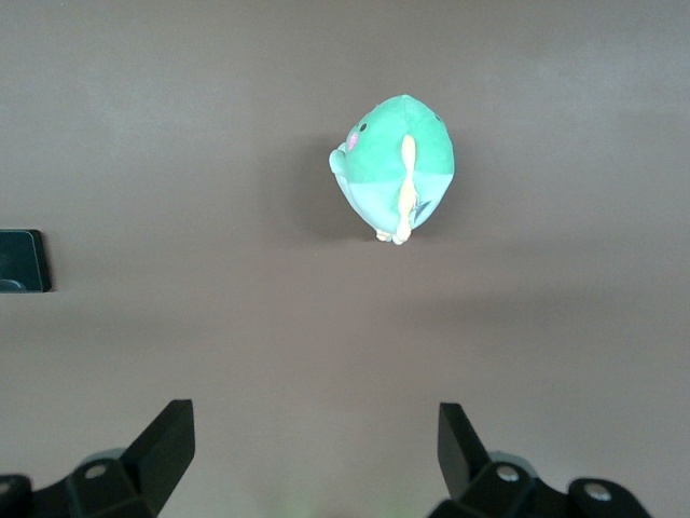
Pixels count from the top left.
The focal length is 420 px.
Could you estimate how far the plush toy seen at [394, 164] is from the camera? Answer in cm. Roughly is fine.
36 centimeters
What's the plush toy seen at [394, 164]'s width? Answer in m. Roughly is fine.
0.12 meters
